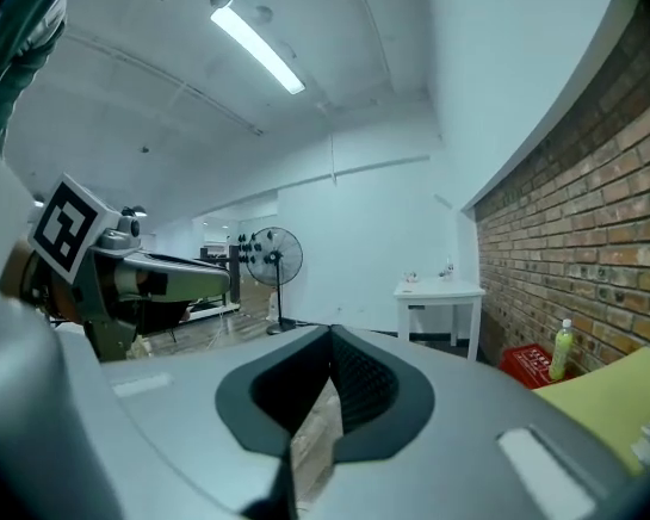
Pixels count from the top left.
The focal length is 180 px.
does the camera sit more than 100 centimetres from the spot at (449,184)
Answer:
yes
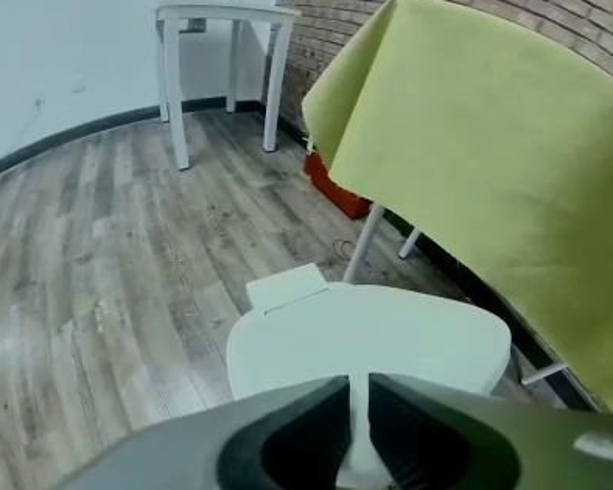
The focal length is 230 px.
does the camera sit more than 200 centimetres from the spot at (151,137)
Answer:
no
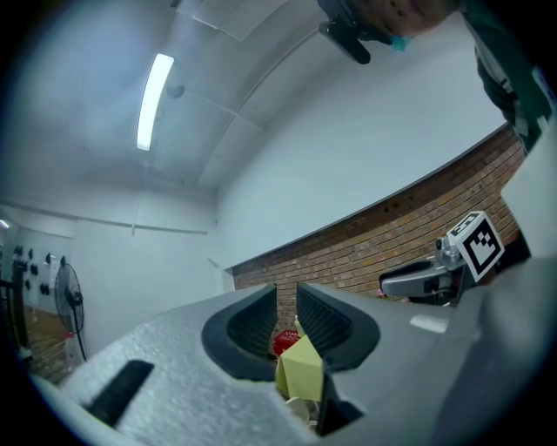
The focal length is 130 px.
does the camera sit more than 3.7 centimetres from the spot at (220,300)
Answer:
yes
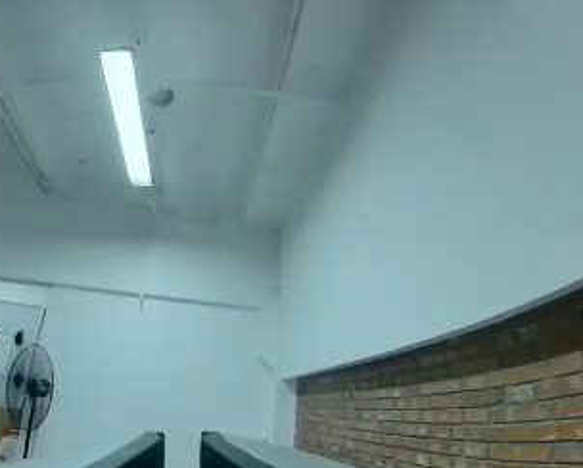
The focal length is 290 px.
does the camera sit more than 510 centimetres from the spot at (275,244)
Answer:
no
